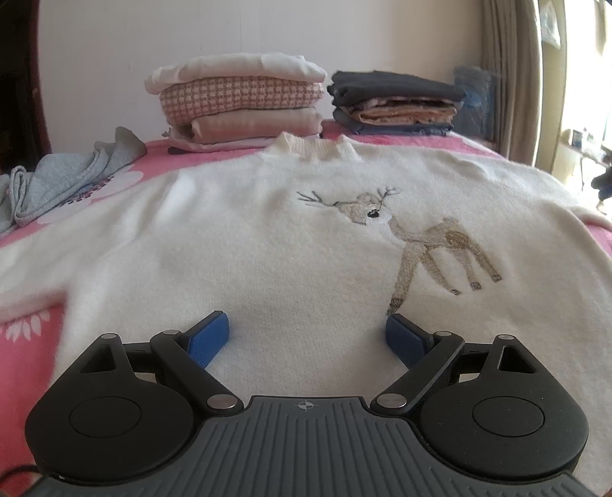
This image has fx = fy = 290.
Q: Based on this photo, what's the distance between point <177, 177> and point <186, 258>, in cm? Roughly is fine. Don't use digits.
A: fourteen centimetres
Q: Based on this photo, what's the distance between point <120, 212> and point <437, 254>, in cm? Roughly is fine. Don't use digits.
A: twenty-nine centimetres
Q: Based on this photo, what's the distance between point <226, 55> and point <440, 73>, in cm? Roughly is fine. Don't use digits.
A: one hundred forty-two centimetres
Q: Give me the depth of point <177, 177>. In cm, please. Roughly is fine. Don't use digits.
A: twenty-nine centimetres
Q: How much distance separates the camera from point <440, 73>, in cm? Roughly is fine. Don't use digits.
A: one hundred twenty-five centimetres
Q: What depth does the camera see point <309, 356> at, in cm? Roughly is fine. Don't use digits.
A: thirteen centimetres
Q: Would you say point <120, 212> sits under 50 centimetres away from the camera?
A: yes
